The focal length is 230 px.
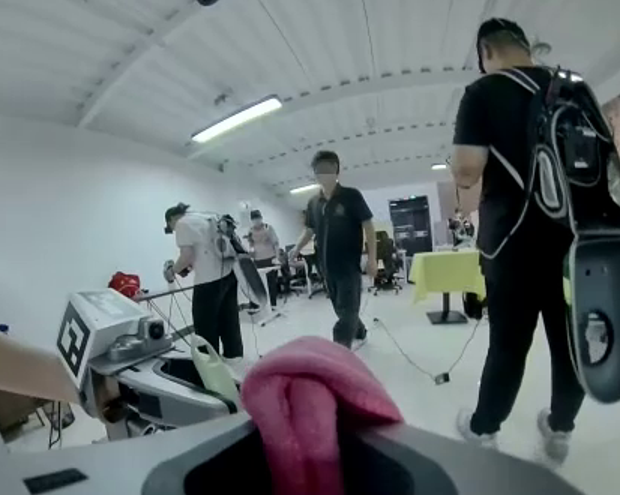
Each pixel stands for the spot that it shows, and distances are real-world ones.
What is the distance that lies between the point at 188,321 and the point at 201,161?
2.788 metres

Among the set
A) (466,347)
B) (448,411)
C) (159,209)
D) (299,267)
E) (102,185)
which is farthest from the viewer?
(299,267)

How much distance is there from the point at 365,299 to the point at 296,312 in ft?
4.066

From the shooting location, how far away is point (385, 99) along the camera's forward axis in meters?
3.049

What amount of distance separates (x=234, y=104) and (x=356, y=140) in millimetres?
2374

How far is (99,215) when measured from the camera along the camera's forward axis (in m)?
2.012

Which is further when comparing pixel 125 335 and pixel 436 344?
pixel 436 344

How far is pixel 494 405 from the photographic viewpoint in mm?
570

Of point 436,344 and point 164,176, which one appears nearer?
point 436,344

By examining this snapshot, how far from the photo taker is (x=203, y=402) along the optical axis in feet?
0.435

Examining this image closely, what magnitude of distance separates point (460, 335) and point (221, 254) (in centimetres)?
222.7

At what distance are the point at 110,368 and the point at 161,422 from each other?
63 mm

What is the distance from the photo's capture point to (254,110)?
2370 mm

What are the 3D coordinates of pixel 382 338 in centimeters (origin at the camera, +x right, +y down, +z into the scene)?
(71.0, 85.6, 201.1)

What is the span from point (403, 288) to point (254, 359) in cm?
338.4

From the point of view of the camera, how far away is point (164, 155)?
3.049 m

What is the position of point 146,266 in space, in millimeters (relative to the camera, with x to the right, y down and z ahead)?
(-2060, 154, 2484)

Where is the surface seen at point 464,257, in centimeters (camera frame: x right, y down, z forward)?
(147.1, 3.7, 195.0)

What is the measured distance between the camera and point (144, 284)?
2.398 meters

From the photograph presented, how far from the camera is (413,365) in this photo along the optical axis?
1.416 metres

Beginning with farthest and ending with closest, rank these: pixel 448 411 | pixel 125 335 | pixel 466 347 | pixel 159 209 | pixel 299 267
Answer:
pixel 299 267, pixel 159 209, pixel 466 347, pixel 448 411, pixel 125 335

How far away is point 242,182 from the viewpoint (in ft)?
16.166

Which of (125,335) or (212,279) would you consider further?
(212,279)
